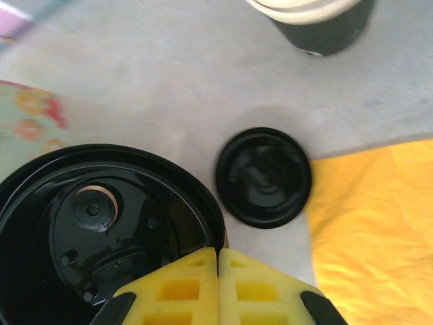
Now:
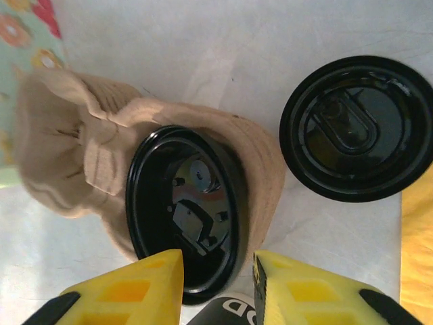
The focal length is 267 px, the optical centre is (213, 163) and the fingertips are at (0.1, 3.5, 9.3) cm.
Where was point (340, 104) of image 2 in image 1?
[255, 158]
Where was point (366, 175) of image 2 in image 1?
[276, 209]
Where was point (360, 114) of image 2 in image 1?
[269, 165]
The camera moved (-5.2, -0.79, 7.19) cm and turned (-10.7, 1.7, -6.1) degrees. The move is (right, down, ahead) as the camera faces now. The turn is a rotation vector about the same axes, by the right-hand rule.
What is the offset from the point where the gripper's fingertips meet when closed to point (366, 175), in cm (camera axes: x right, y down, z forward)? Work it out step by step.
Same point in image 1: (276, 209)
Lens distortion: small
Without the rotation = (276, 209) rotated by (10.7, -1.7, 6.1) degrees = (264, 164)
Parallax in x = 264 - 366 = -102 px
Pixels from centre = 264 - 213 = 51 px
Depth = (focal length * move right - pixels from centre * move ahead) / parallax = (267 * (-5.2) - 51 * 7.19) / (-102) = (-1388.4 - 366.69) / (-102) = -1755.09 / (-102) = 17.2 cm
Right of the camera = (x - centre x) * depth / focal length = (366 - 213) * 17.2 / 267 = 9.9 cm
Down from the camera = (y - centre y) * depth / focal length = (175 - 163) * 17.2 / 267 = 0.8 cm
From the fingertips = (right, down, depth) - fingertips = (9.9, 0.8, 17.2) - (0.1, 3.5, 9.3) = (9.8, -2.7, 7.9) cm
If I closed now, would that point be between the fingertips? no
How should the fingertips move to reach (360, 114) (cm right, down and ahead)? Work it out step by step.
Same point in image 1: (269, 165)
Lens distortion: small
Without the rotation = (269, 165) rotated by (10.7, -1.7, 6.1) degrees = (264, 120)
Parallax in x = 264 - 360 = -96 px
Pixels from centre = 264 - 213 = 51 px
Depth = (focal length * move right - pixels from centre * move ahead) / parallax = (267 * (-5.2) - 51 * 7.19) / (-96) = (-1388.4 - 366.69) / (-96) = -1755.09 / (-96) = 18.3 cm
Right of the camera = (x - centre x) * depth / focal length = (360 - 213) * 18.3 / 267 = 10.1 cm
Down from the camera = (y - centre y) * depth / focal length = (114 - 163) * 18.3 / 267 = -3.4 cm
From the fingertips = (right, down, depth) - fingertips = (10.1, -3.4, 18.3) - (0.1, 3.5, 9.3) = (10.0, -6.9, 9.0) cm
If I closed now, would that point be between the fingertips? no
